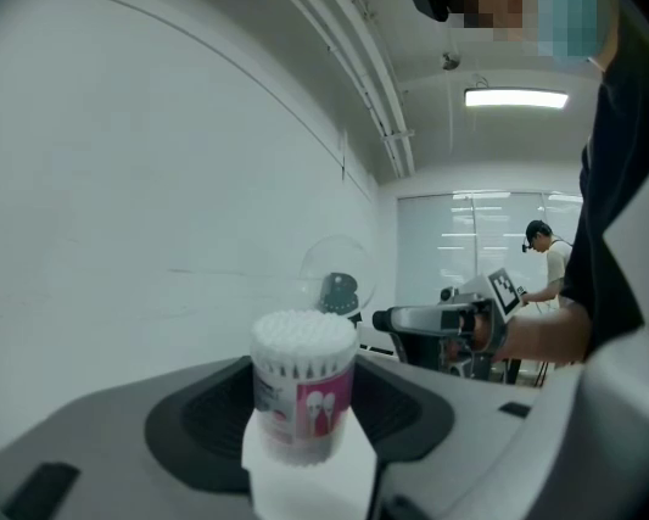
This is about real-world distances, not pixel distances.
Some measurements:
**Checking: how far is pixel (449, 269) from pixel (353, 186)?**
1.67 meters

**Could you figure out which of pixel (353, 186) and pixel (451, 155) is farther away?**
pixel (451, 155)

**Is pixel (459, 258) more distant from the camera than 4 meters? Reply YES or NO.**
NO

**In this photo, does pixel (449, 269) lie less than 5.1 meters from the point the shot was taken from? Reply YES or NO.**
YES

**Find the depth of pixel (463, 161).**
2.21 meters

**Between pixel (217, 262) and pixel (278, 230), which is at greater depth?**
pixel (278, 230)

